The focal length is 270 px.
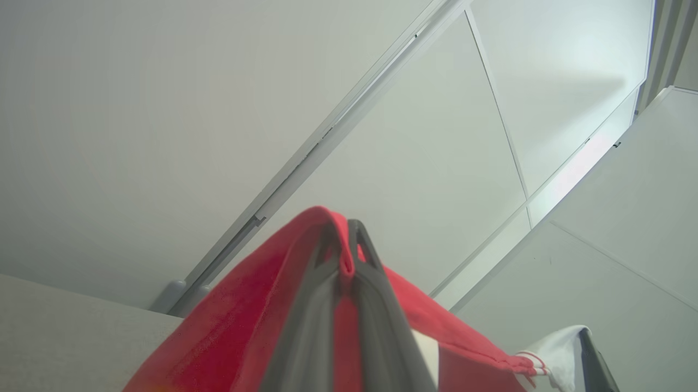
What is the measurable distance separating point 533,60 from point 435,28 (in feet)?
1.453

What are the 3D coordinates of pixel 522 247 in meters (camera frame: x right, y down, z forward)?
(0.767, 0.182, 1.172)

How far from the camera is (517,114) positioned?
93.3 centimetres

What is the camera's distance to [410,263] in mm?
1096

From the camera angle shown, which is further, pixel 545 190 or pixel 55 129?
pixel 545 190

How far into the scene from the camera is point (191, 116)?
50.0 centimetres

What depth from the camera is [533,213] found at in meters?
1.333

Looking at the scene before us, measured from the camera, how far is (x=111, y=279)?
57.7 centimetres

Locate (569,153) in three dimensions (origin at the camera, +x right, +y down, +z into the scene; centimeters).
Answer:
(104.6, -25.7, 123.8)

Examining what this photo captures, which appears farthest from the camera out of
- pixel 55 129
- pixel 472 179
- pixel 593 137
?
pixel 593 137

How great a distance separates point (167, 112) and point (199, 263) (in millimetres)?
369

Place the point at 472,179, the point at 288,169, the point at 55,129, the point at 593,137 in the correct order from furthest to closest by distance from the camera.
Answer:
the point at 593,137 > the point at 472,179 > the point at 288,169 > the point at 55,129

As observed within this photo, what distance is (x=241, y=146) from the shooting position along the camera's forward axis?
1.884 ft

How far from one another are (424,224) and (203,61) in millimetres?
833

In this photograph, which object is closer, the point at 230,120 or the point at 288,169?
the point at 230,120

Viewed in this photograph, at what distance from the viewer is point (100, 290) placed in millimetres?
575

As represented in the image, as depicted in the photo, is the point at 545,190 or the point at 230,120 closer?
the point at 230,120

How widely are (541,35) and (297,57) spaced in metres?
0.779

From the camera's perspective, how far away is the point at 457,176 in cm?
96.1

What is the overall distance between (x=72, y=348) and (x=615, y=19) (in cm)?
168.0

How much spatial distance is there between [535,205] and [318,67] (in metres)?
1.271

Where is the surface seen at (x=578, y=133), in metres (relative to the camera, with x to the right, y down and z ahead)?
(1.050, -0.340, 1.187)

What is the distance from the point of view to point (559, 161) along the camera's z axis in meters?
1.236
